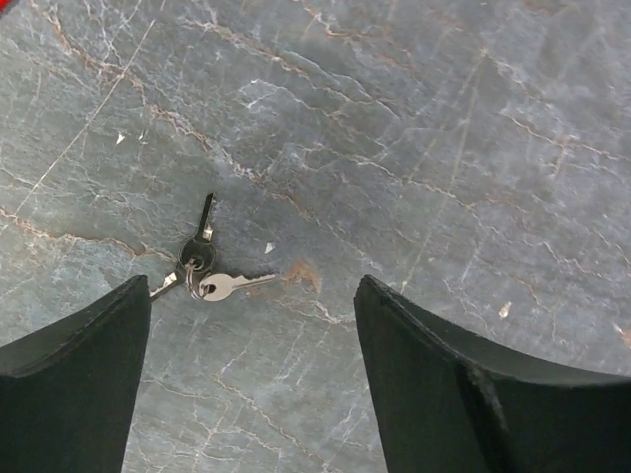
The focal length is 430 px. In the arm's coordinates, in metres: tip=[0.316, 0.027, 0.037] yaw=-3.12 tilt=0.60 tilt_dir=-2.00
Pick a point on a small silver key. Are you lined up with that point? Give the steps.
Small silver key: pixel (220, 283)
Going straight down, the gripper lands at: (232, 250)
Gap right in the image ≈ -0.005 m
Gap up in the image ≈ -0.014 m
Image right, in the arm's axes = (cos(yaw), sin(yaw)) = (cos(-3.12), sin(-3.12)) = (-1.000, -0.022)
Image up, in the arm's axes = (-sin(yaw), cos(yaw)) = (0.022, -1.000)
Move = gap right × image right + gap up × image up = -0.005 × (-1.000, -0.022) + (-0.014) × (0.022, -1.000) = (0.005, 0.014) m
Goal = tip + move = (0.316, 0.027) + (0.005, 0.014) = (0.321, 0.041) m
Distance to move = √(0.005² + 0.014²) = 0.015 m
Lined up (within 0.02 m)? 0.015 < 0.02, so yes
